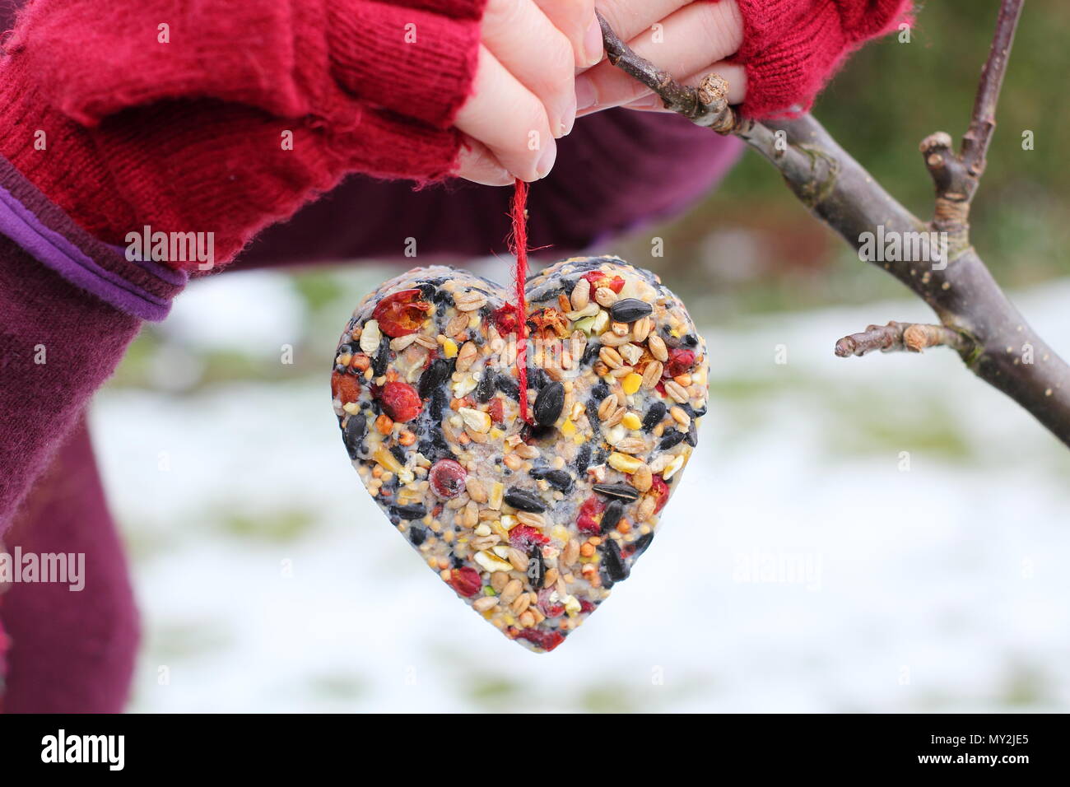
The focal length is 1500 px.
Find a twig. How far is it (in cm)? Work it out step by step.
Position in the image: (900, 338)
Edges: (835, 342), (969, 338)
Apparent span = √((969 − 835)² + (342 − 338)²) = 134 px
Actual span ≈ 3.3 cm
Depth = focal length × actual span / apparent span = 1500 × 3.3 / 134 = 36.9 cm
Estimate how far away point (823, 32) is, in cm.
35.3
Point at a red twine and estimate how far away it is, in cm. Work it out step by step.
Position in the image: (520, 283)
Edges: (518, 178), (527, 422)
Apparent span = √((527 − 518)² + (422 − 178)²) = 244 px
Actual span ≈ 5.9 cm
Depth = focal length × actual span / apparent span = 1500 × 5.9 / 244 = 36.3 cm
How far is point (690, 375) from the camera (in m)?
0.374
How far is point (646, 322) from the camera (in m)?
0.369
